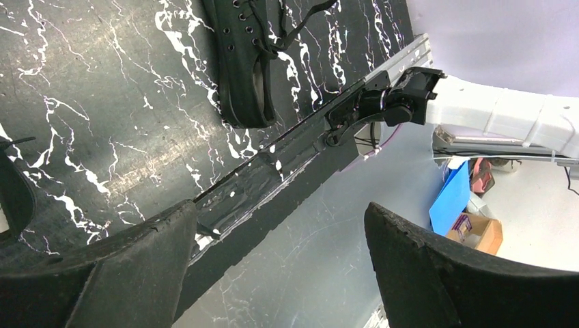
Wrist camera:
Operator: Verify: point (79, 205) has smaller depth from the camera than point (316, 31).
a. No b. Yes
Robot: b
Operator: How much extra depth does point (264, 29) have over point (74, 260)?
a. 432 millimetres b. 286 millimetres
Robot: b
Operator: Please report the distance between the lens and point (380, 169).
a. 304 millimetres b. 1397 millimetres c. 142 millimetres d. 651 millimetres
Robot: d
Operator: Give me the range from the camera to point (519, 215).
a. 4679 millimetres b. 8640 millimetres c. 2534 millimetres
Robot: c
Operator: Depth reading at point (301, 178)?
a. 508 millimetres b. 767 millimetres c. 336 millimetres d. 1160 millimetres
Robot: a
